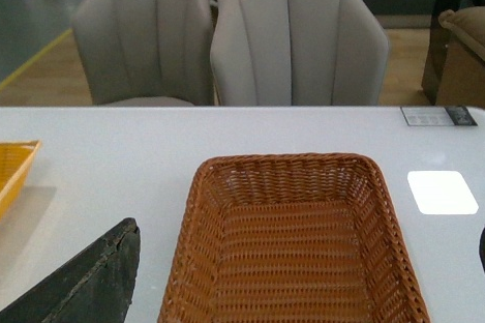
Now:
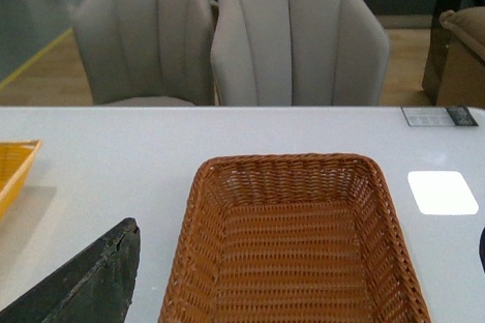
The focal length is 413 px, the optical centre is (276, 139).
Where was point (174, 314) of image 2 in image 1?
[173, 313]
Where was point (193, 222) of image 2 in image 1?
[193, 221]
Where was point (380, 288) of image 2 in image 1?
[379, 287]
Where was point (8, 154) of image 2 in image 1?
[8, 155]
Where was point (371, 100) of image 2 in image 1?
[371, 100]
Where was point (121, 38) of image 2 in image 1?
[120, 39]
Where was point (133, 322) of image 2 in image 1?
[133, 321]
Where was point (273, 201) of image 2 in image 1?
[272, 201]
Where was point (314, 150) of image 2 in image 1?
[314, 150]
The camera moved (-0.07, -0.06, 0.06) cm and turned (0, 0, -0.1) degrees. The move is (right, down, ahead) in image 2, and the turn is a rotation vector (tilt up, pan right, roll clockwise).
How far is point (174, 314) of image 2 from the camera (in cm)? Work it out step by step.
Match in image 1: (173, 313)
Lens distortion: small
Corrected for the turn = (173, 313) rotated by (0, 0, 0.1) degrees = (173, 313)
Disparity in x = 173 - 174 = -1 px, too small to triangulate
Estimated depth ~ 37.8 cm
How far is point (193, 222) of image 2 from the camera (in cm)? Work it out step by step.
Match in image 1: (193, 221)
Lens distortion: small
Corrected for the turn = (193, 221) rotated by (0, 0, 0.1) degrees = (193, 221)
Disparity in y = 221 - 222 = -1 px, too small to triangulate
Estimated depth ~ 47.6 cm
